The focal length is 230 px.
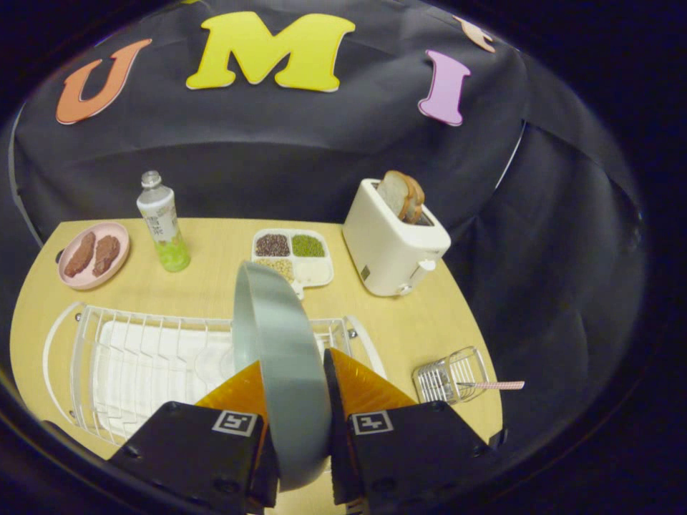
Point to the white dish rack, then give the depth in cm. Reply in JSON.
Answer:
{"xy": [129, 357], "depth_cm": 20.4}

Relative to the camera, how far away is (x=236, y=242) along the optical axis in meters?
0.47

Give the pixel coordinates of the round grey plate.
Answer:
(279, 343)

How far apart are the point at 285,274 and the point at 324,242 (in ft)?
0.49

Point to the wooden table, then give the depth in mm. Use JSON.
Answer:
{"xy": [215, 286], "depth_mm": 373}

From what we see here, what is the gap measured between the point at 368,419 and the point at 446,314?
46.0 cm

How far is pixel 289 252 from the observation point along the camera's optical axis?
48.2cm

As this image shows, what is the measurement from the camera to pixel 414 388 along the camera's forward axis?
1.030 ft

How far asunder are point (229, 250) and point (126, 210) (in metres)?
0.37

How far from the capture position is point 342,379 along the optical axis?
10.4 cm

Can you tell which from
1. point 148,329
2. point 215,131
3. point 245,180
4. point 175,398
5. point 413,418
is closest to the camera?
point 413,418

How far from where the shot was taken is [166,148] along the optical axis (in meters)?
0.34

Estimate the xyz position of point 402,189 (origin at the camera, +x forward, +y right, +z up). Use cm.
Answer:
(37.2, 10.5, 13.3)

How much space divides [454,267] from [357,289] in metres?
0.71

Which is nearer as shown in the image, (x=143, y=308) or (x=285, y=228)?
(x=143, y=308)

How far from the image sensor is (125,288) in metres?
0.29

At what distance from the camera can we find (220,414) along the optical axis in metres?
0.06

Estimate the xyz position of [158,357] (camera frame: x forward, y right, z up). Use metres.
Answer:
(0.230, -0.273, -0.178)

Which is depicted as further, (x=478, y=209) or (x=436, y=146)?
(x=478, y=209)

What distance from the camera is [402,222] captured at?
1.196ft
